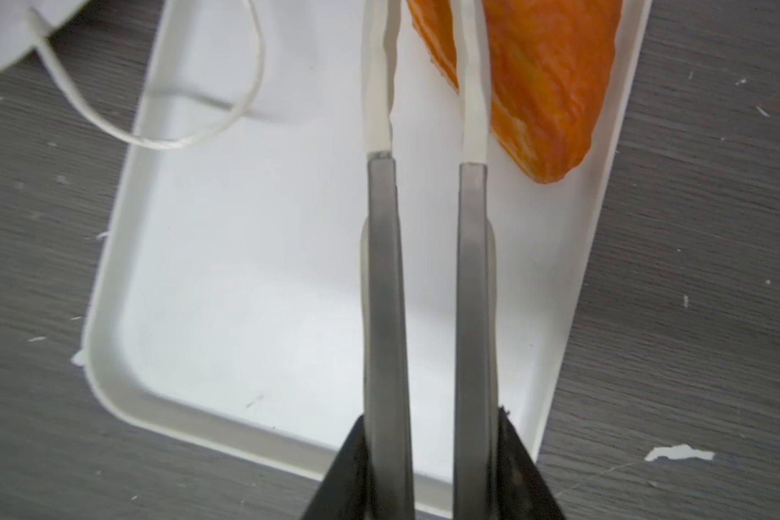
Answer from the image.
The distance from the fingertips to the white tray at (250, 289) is 12.9 centimeters.
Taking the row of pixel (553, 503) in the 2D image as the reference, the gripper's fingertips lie above it.
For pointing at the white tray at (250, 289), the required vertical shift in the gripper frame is down.
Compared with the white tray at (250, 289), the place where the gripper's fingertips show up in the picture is lower.
